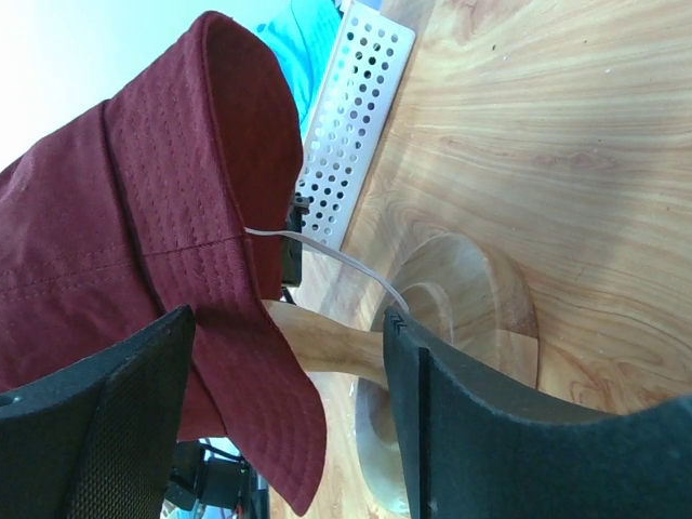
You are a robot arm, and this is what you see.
Prompt: Tell me: point <500, 218> or point <305, 35>, which is nearer the camera?
Response: I'd say point <500, 218>.

Prompt: camera to point <212, 306> longer than camera to point <384, 117>? Answer yes or no.
Response: No

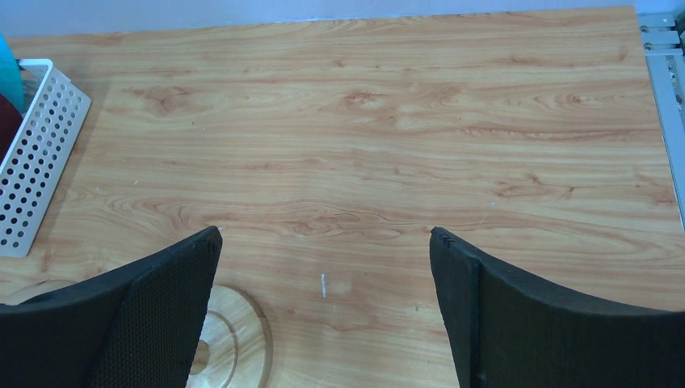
Prompt: Tell me: point <15, 246> or point <299, 269>, which is nearer the camera?
Response: I'd say point <299, 269>.

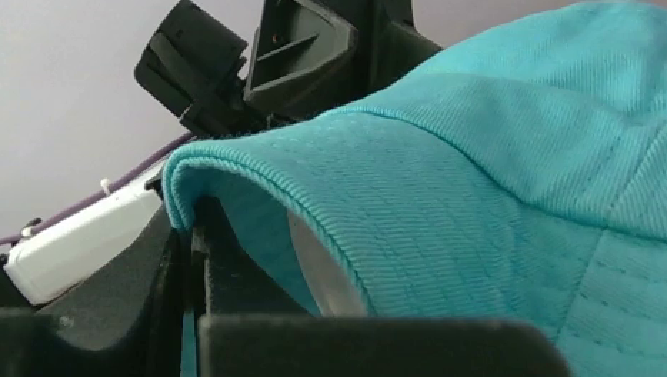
Prompt: Tell me: point <92, 180> or point <24, 273>, which is nearer the camera?
Response: I'd say point <24, 273>.

